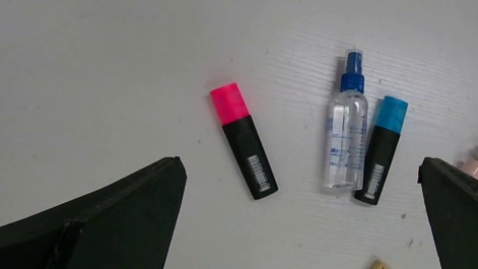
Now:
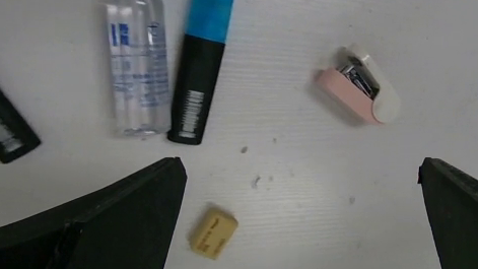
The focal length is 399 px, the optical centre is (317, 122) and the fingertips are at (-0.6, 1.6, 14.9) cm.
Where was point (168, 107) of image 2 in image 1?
[362, 172]
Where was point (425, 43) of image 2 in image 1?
out of view
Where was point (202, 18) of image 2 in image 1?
[387, 116]
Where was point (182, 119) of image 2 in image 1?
[368, 184]
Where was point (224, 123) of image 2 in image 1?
[393, 193]
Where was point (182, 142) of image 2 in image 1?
[365, 201]
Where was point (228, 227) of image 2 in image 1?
out of view
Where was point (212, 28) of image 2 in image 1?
[393, 123]
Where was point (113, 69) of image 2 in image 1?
[331, 145]
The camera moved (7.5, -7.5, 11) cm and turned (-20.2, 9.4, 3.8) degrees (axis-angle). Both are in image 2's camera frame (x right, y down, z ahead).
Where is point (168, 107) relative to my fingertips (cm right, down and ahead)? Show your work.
In image 1: (362, 172)
Lens distortion: small
Without the rotation = (362, 172) rotated by (20.2, -9.4, -3.8) degrees = (294, 28)
Shift in x = 294 - 168 = 126 px
Pixels from centre = 294 - 317 = -23 px
Depth = (focal length · move right - pixels from centre · move ahead) / shift = (399 · 7.5 - (-23) · 11) / 126 = (2992.5 - (-253)) / 126 = 3245.5 / 126 = 25.8 cm
Right of the camera = (x - centre x) · depth / focal length = (168 - 317) · 25.8 / 399 = -9.6 cm
Down from the camera = (y - centre y) · depth / focal length = (107 - 122) · 25.8 / 399 = -1.0 cm
Offset = (right, down, depth) - fingertips = (-9.6, -1.0, 25.8) - (-0.6, 1.6, 14.9) = (-9.0, -2.6, 10.9) cm
Between the fingers? no
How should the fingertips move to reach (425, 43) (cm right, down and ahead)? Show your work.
In image 1: out of view, so can't triangulate
Estimated depth ≈ 34.3 cm
Right of the camera ≈ 9.4 cm
Down from the camera ≈ -6.9 cm
Offset = (right, down, depth) - fingertips = (9.4, -6.9, 34.3) - (-0.6, 1.6, 14.9) = (10.0, -8.5, 19.4) cm
Between the fingers? no
